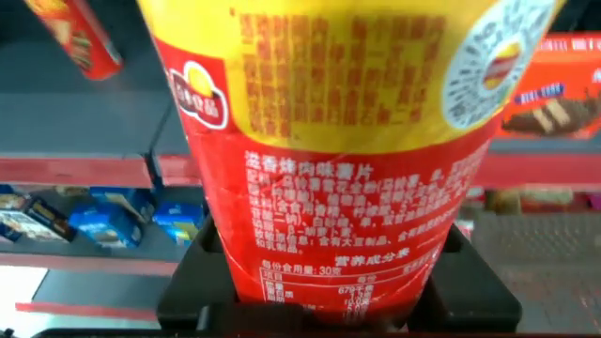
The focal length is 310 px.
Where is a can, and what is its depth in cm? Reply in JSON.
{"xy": [68, 17], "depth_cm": 40.0}
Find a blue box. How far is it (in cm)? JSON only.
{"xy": [103, 220], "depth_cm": 67.8}
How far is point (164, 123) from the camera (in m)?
0.425
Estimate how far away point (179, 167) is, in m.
0.403
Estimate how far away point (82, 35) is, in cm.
43.0
